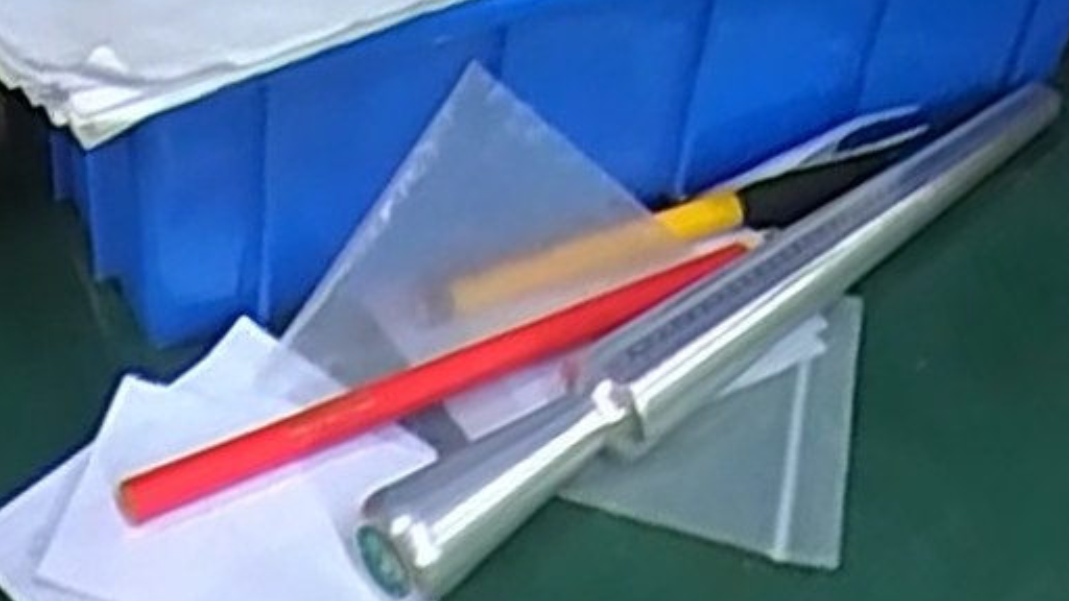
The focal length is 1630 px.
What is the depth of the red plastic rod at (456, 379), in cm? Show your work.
Edges: (118, 506), (734, 260)
Real size ~ 14.0 cm
Size in the image = sqrt((734 - 118)**2 + (506 - 260)**2) = 663 px
Depth = focal length * real size / size in the image = 1630 * 14.0 / 663 = 34.4 cm
